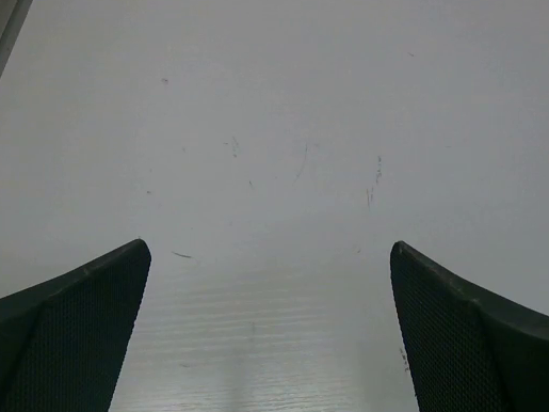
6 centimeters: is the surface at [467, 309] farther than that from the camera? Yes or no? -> Yes.
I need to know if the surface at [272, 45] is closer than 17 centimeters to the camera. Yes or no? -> No.
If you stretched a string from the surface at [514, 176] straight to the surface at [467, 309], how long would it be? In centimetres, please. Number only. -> 23.2
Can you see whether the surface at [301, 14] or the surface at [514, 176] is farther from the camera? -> surface at [301, 14]
